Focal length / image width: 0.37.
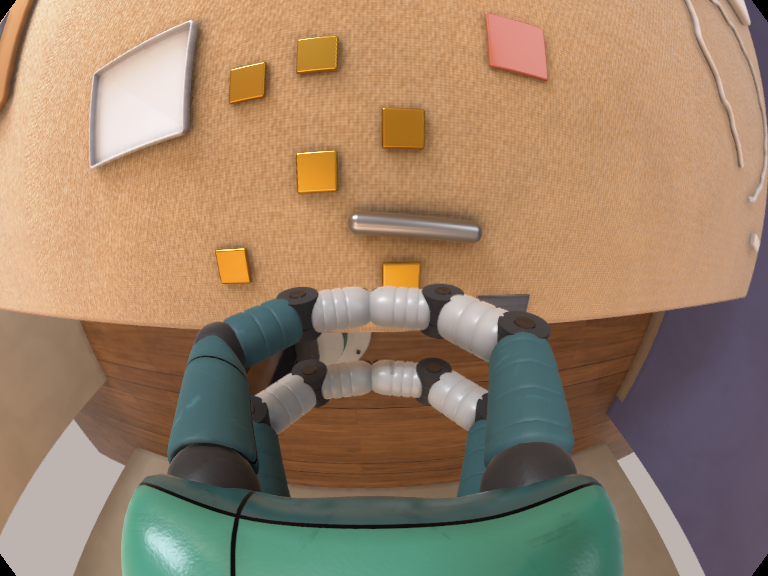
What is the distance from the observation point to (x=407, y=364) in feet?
0.401

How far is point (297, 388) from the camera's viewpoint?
0.106m

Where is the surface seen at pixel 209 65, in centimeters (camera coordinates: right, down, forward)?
(-18.1, -23.1, 18.6)

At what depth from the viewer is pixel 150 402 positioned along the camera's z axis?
134.5cm

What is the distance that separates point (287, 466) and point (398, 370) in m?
1.983

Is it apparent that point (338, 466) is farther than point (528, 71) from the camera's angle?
Yes

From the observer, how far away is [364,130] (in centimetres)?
23.0

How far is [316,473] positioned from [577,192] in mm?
2048

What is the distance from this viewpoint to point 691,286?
0.318 m

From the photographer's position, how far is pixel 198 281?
0.920 feet

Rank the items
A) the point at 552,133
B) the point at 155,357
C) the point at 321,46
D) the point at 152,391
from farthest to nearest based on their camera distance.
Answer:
the point at 152,391, the point at 155,357, the point at 552,133, the point at 321,46

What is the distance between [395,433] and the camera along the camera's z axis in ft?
4.689

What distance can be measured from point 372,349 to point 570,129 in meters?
1.087

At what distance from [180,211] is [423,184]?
0.263 metres

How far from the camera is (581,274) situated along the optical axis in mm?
297

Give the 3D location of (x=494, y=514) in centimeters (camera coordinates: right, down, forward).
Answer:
(1.4, 3.0, 2.6)

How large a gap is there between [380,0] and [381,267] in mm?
283

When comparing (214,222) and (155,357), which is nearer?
(214,222)

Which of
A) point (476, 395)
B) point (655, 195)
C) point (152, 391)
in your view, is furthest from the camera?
point (152, 391)

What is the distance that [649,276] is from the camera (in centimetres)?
30.3

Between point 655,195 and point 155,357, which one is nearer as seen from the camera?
point 655,195

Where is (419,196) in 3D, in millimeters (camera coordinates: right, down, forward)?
(34, -87, 257)

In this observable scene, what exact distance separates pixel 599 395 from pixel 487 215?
2.024m
